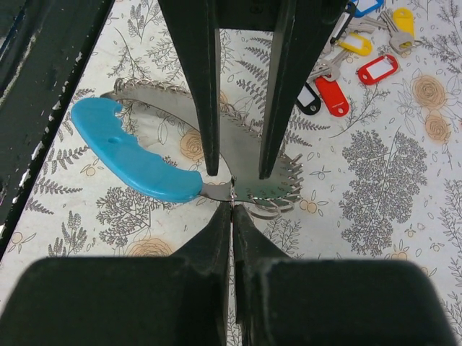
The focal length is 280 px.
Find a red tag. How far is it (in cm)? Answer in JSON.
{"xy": [330, 93], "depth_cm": 27.7}
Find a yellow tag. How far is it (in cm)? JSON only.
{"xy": [354, 42], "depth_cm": 29.4}
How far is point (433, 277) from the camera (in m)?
0.255
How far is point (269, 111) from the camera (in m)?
0.118
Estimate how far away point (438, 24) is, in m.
0.318
